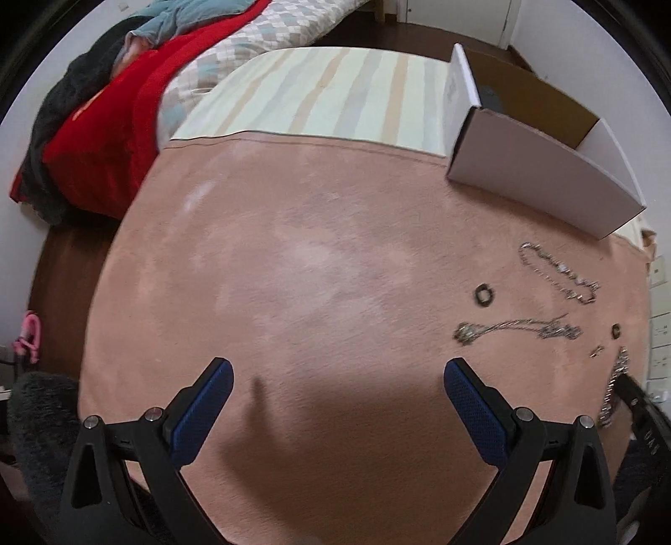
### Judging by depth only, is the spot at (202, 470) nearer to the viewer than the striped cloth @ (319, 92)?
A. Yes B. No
A. Yes

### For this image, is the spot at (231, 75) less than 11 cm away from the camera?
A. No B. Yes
A. No

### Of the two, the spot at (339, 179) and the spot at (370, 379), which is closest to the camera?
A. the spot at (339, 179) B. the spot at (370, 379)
B. the spot at (370, 379)

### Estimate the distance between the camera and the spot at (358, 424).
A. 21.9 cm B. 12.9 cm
B. 12.9 cm

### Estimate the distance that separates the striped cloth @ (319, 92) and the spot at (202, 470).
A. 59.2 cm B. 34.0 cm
B. 34.0 cm

